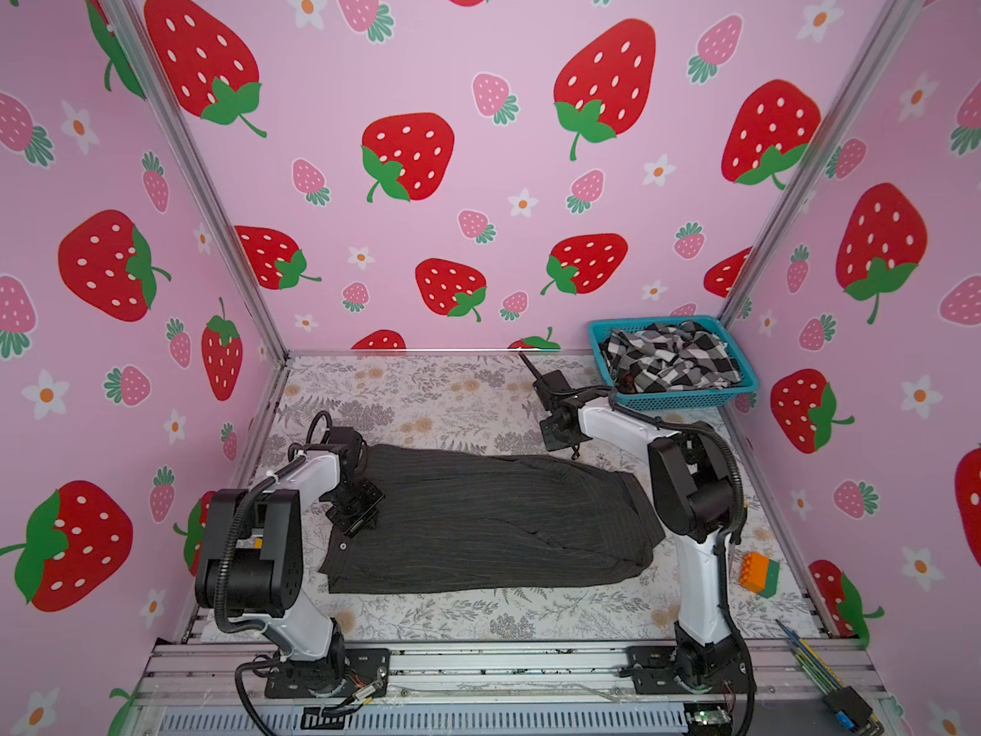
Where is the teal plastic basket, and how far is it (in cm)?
(643, 360), 107.7 cm
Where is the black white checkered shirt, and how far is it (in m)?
(643, 359), 1.077 m
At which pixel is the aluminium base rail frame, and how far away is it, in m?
(599, 689), 0.744 m
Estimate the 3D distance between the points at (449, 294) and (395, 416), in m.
0.336
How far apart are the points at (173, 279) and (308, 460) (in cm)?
47.8
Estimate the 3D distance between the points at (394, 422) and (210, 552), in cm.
63.5
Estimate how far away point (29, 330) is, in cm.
56.3
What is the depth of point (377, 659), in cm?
76.0
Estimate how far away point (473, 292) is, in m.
1.129
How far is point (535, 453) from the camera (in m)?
1.036
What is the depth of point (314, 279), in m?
1.093
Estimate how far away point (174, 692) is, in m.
0.740
